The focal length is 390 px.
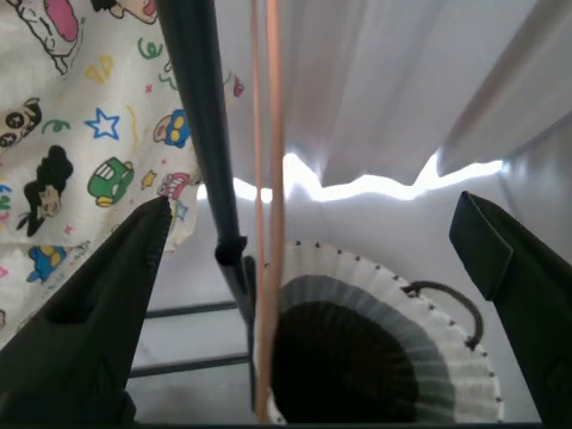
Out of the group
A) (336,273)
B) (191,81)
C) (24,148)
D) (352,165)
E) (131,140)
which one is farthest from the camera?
(352,165)

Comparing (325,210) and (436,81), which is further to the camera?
(325,210)

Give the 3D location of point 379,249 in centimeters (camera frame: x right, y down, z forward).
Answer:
(27.8, 10.4, 114.4)

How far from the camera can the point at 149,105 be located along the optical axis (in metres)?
0.330

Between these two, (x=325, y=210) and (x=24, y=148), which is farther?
(x=325, y=210)

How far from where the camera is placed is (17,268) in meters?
0.282

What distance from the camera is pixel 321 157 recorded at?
1.061m

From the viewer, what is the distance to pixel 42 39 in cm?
22.0

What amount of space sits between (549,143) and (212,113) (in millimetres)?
1184

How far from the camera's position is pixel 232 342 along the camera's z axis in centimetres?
103.6

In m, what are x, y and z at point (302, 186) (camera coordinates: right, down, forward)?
(0.050, -0.085, 1.171)

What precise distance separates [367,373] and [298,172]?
1.937ft

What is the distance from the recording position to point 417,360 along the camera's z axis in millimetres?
818

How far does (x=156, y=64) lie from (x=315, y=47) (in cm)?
42.4

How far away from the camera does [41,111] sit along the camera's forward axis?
0.249 metres

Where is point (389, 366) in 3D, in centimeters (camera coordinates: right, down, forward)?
(23.9, 35.1, 88.8)

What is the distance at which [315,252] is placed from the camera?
27.83 inches

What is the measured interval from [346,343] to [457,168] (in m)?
0.678

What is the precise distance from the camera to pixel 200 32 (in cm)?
15.3

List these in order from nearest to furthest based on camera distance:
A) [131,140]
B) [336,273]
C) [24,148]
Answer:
[24,148]
[131,140]
[336,273]

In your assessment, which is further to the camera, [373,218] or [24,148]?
[373,218]

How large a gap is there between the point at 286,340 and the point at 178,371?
1.026 feet

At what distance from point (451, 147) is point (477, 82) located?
29.1cm
